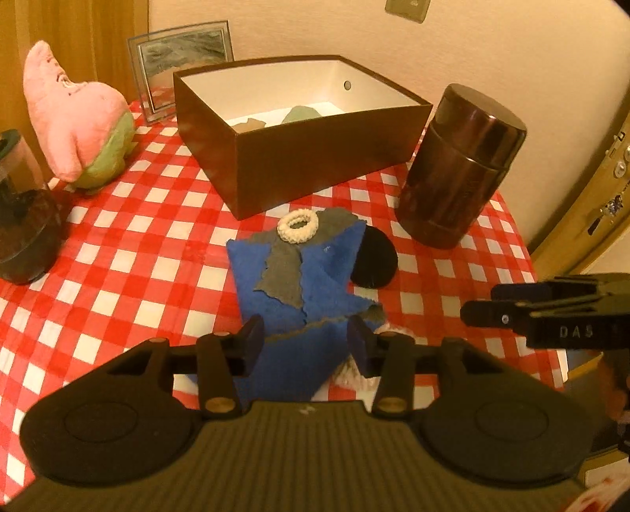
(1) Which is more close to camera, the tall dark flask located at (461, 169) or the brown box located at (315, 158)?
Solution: The tall dark flask
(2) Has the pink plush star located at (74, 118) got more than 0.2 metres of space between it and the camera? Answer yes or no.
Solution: Yes
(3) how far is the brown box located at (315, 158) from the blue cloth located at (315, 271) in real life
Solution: 0.143 metres
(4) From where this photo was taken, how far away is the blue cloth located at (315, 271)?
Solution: 0.286 metres
